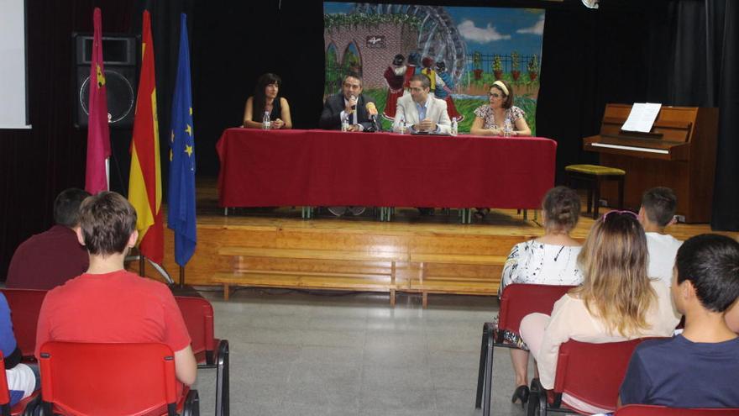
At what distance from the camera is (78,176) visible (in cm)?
648

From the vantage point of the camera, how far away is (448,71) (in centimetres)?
984

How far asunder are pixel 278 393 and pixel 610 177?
4.37 metres

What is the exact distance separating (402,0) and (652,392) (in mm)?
7964

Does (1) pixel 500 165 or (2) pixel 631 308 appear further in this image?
(1) pixel 500 165

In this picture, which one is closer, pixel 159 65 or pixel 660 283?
pixel 660 283

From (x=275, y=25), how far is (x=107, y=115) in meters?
5.12

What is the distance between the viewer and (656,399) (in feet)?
7.31

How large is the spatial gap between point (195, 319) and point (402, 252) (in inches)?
129

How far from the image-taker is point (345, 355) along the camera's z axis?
4836 millimetres

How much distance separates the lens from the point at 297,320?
18.2 feet

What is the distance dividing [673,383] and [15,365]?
191cm

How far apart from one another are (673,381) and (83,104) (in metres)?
4.38

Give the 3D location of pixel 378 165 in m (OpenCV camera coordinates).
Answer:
(0.07, -0.32, 6.67)

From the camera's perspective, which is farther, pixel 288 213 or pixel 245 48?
pixel 245 48

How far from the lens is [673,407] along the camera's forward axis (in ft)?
7.15

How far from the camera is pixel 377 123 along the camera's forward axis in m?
7.11

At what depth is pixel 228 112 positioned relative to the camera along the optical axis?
1046 cm

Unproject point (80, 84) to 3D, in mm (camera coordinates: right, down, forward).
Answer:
(-1823, -778, 5590)

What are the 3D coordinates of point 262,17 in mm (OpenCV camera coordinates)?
(-1226, -2182, 10156)

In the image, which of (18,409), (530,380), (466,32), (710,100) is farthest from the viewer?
(466,32)

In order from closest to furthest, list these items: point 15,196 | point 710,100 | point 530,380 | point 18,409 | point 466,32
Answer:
1. point 18,409
2. point 530,380
3. point 15,196
4. point 710,100
5. point 466,32

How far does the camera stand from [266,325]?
542 cm
